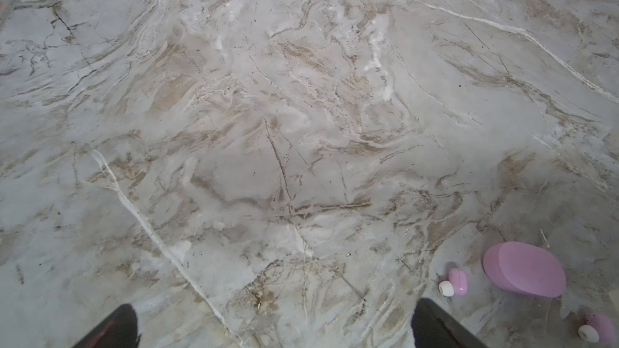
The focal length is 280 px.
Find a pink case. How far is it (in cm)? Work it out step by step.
Position in the image: (520, 266)
Opposite edges: (520, 292), (530, 244)
Apparent size = sqrt((530 - 520)^2 + (292 - 244)^2) = 49 px
Real size ≈ 4.2 cm
Depth = focal length * real size / apparent size = 280 * 4.2 / 49 = 24.0 cm
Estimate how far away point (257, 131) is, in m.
0.306
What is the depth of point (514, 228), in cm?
28.3
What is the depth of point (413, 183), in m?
0.295
